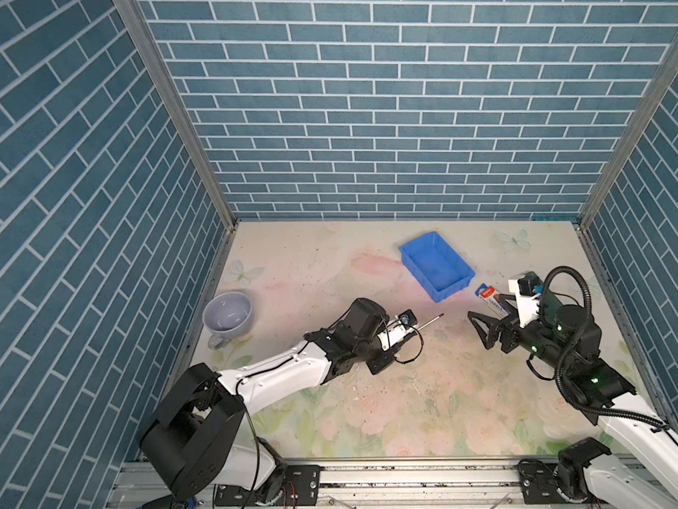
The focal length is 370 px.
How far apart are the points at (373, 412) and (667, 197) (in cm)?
86.7
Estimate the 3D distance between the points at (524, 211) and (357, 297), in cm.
63.5
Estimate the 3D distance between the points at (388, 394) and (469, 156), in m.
0.688
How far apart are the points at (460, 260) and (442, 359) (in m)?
0.293
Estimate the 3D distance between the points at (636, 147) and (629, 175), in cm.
7.6
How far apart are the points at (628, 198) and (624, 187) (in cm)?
3.3
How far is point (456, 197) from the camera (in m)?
1.203
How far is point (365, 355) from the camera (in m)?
0.725
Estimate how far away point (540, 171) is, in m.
1.118
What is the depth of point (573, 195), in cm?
120.2
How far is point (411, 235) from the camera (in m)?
1.199
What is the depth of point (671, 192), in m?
0.889
